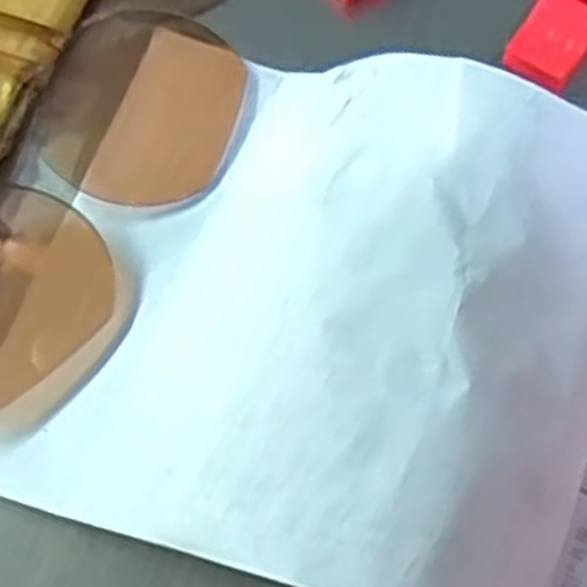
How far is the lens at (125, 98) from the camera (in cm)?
29.8
